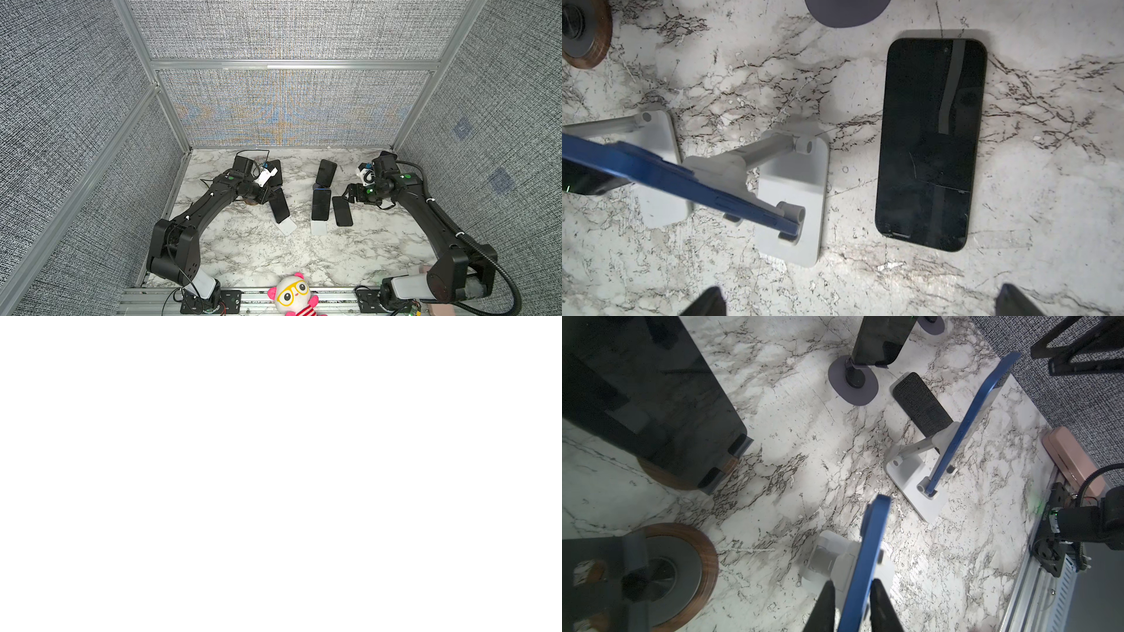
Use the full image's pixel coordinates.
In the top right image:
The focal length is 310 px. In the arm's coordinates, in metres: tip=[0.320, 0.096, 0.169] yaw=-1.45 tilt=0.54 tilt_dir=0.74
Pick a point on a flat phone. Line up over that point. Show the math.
Flat phone: pixel (931, 143)
Spot straight below the gripper: (916, 193)
Gap right in the image ≈ 0.012 m
Gap up in the image ≈ 0.037 m
Image right, in the arm's axes = (cos(yaw), sin(yaw)) = (cos(-1.45), sin(-1.45)) = (0.121, -0.993)
Image up, in the arm's axes = (-sin(yaw), cos(yaw)) = (0.993, 0.121)
Move = gap right · image right + gap up · image up = 0.012 · (0.121, -0.993) + 0.037 · (0.993, 0.121) = (0.038, -0.007) m
Goal = tip + move = (0.320, 0.096) + (0.038, -0.007) = (0.358, 0.089) m
Distance to move = √(0.038² + (-0.007)²) = 0.039 m
Lined up before the move (within 0.02 m)? 0.039 ≥ 0.02, so no
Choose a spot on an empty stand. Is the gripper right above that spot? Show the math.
Empty stand: pixel (580, 24)
Spot straight below the gripper: (916, 193)
Gap right in the image ≈ -0.372 m
Gap up in the image ≈ 0.155 m
Image right, in the arm's axes = (cos(yaw), sin(yaw)) = (cos(-1.45), sin(-1.45)) = (0.121, -0.993)
Image up, in the arm's axes = (-sin(yaw), cos(yaw)) = (0.993, 0.121)
Move = gap right · image right + gap up · image up = -0.372 · (0.121, -0.993) + 0.155 · (0.993, 0.121) = (0.109, 0.388) m
Goal = tip + move = (0.320, 0.096) + (0.109, 0.388) = (0.429, 0.484) m
Distance to move = √(0.109² + 0.388²) = 0.403 m
Lined up (within 0.02 m)? 0.403 ≥ 0.02, so no
